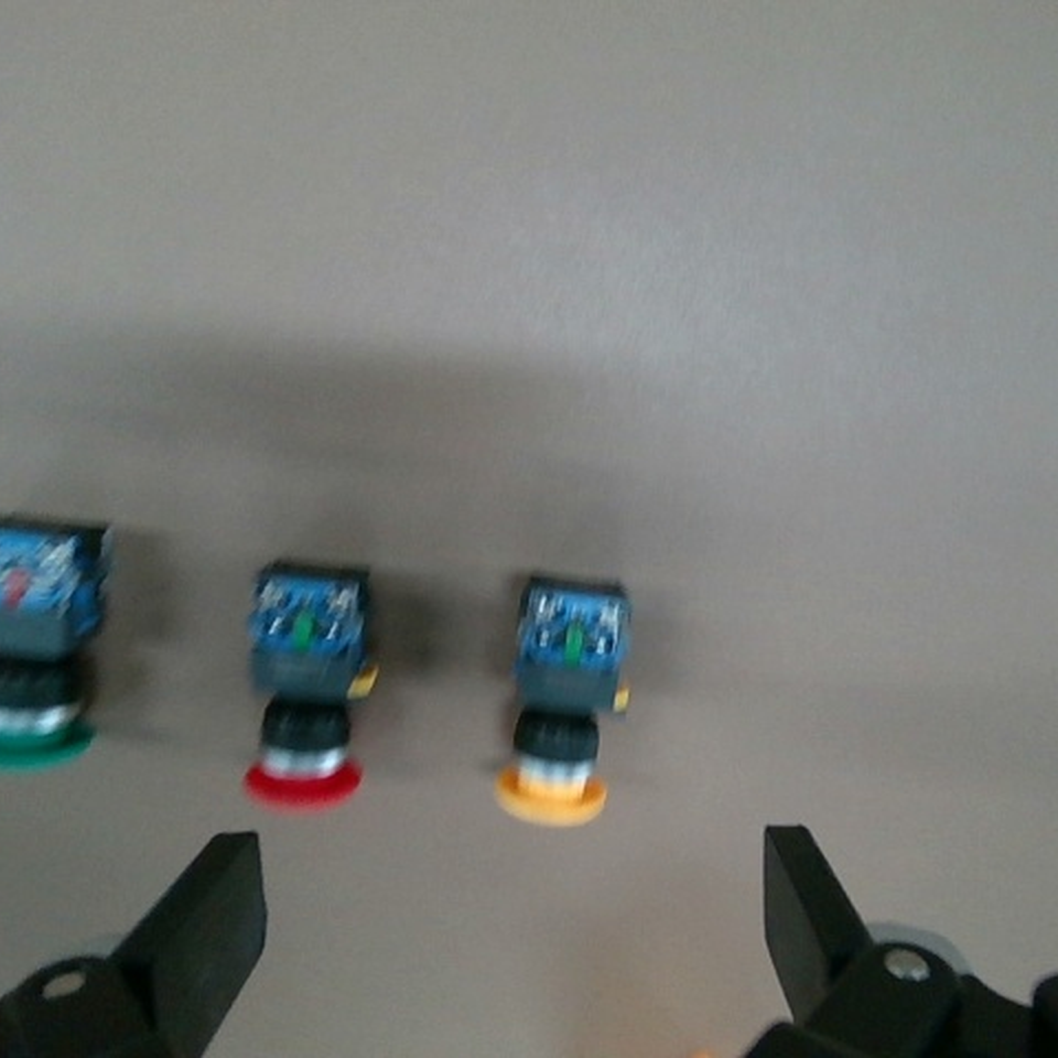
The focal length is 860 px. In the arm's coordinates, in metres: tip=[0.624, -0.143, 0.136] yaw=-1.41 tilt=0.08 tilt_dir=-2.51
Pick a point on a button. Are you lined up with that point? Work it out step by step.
Button: at (569, 706)
Spot straight below the gripper: (519, 647)
Offset right in the picture ≈ 0.017 m
Offset up in the picture ≈ -0.020 m
Picture right, in the arm's axes = (cos(yaw), sin(yaw)) = (cos(-1.41), sin(-1.41)) = (0.160, -0.987)
Picture up, in the arm's axes = (-sin(yaw), cos(yaw)) = (0.987, 0.160)
Move = offset right × picture right + offset up × picture up = 0.017 × (0.160, -0.987) + (-0.020) × (0.987, 0.160) = (-0.017, -0.020) m
Goal = tip + move = (0.624, -0.143) + (-0.017, -0.020) = (0.607, -0.163) m
Length of the move = √((-0.017)² + (-0.020)²) = 0.026 m
Lined up (within 0.02 m)? 0.026 ≥ 0.02, so no
